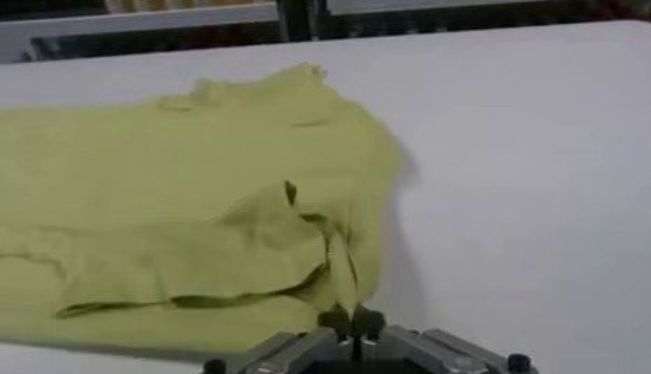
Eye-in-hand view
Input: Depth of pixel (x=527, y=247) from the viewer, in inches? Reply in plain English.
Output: Its depth is about 11.0 in.
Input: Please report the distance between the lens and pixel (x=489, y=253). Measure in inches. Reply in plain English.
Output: Maybe 11.0 in.
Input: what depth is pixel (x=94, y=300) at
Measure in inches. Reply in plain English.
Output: About 10.8 in from the camera.
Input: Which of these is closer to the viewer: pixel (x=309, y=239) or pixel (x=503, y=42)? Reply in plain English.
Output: Pixel (x=309, y=239), by the look of it.
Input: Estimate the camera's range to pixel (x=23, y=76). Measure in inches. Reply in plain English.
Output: Roughly 24.7 in from the viewpoint.
